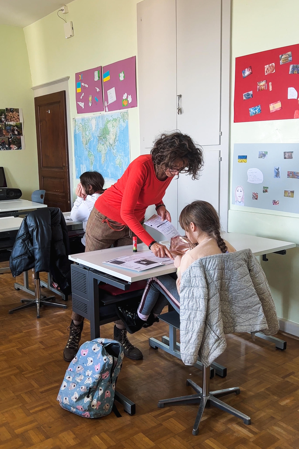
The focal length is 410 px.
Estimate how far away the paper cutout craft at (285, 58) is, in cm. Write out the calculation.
Endpoints: (279, 60), (291, 56)
Physical size ≈ 8.8 cm
Size in the image = √((291 - 279)² + (60 - 56)²) = 13 px
Depth = focal length · physical size / size in the image = 410 · 8.8 / 13 = 277.5 cm
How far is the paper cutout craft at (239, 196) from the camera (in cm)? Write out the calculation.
Endpoints: (239, 185), (239, 205)
Physical size ≈ 15.8 cm
Size in the image = 205 - 185 = 20 px
Depth = focal length · physical size / size in the image = 410 · 15.8 / 20 = 323.9 cm
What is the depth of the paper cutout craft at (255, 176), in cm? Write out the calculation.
Endpoints: (247, 176), (263, 176)
Physical size ≈ 12.1 cm
Size in the image = 263 - 247 = 16 px
Depth = focal length · physical size / size in the image = 410 · 12.1 / 16 = 310.1 cm
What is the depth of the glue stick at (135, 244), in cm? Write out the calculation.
Endpoints: (134, 236), (134, 252)
Physical size ≈ 9.8 cm
Size in the image = 252 - 236 = 16 px
Depth = focal length · physical size / size in the image = 410 · 9.8 / 16 = 251.1 cm
